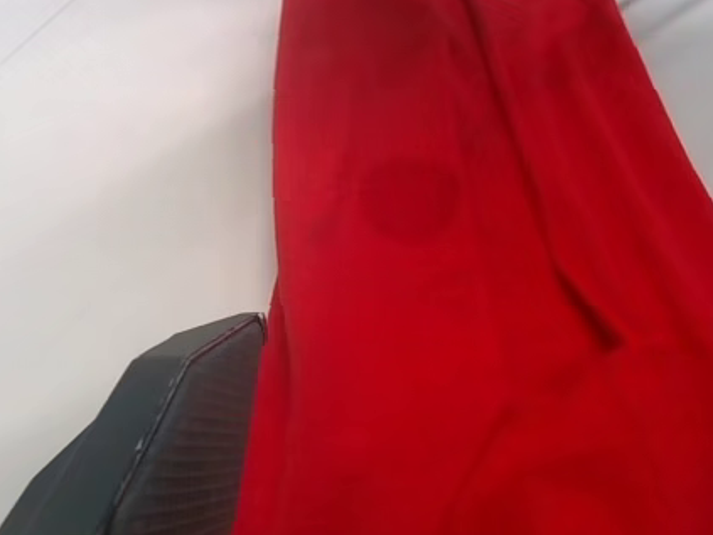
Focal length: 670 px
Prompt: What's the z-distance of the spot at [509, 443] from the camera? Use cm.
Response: 18

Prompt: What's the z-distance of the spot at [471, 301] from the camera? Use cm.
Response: 21

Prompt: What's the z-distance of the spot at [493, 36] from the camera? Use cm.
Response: 30

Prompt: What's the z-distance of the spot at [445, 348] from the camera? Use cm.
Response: 20

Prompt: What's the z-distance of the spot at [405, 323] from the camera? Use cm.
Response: 20

